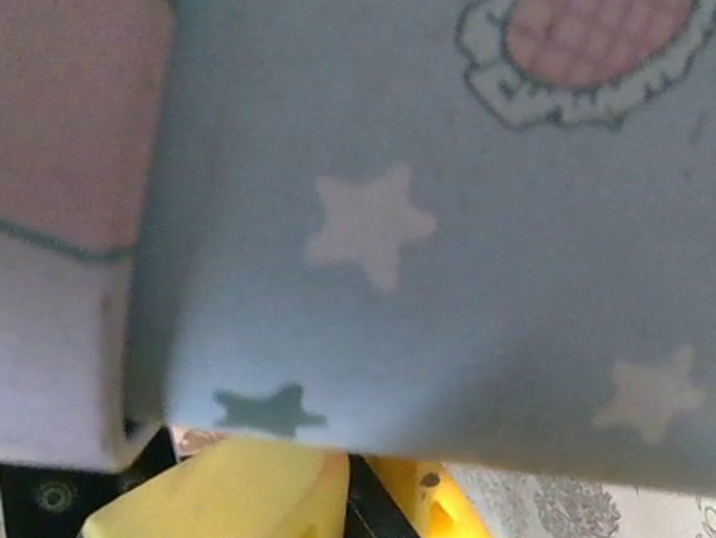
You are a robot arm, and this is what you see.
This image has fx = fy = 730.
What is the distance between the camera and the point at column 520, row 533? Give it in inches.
Roughly 12.0 inches.
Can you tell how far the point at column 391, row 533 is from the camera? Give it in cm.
Roughly 9.8 centimetres.
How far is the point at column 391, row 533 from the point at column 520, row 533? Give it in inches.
Roughly 9.1 inches.
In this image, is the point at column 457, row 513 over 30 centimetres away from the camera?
No.
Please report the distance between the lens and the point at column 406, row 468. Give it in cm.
Roughly 10.7 centimetres.
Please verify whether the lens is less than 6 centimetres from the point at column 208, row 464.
No.
